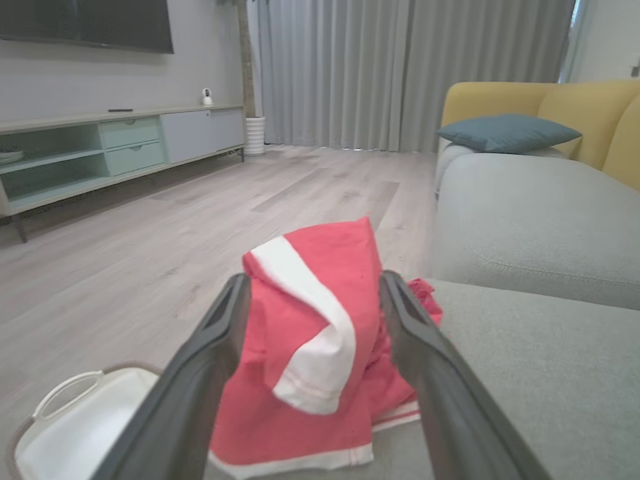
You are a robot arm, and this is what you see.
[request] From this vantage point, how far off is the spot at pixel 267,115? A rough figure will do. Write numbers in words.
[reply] Four hundred eight centimetres.
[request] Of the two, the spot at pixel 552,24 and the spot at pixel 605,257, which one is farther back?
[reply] The spot at pixel 552,24.
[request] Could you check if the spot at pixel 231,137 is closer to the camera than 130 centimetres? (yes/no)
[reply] No.
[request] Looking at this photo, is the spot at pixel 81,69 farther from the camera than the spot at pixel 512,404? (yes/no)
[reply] Yes.
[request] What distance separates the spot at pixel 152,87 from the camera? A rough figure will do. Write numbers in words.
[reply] Two hundred forty-five centimetres.
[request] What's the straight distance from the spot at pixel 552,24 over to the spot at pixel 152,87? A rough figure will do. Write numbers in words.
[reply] Three hundred forty-four centimetres.
